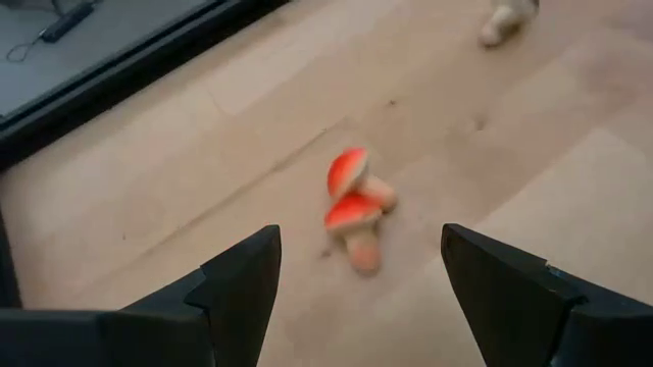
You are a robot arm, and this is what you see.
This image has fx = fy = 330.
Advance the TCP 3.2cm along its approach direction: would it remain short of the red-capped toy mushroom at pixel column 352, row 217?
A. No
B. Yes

B

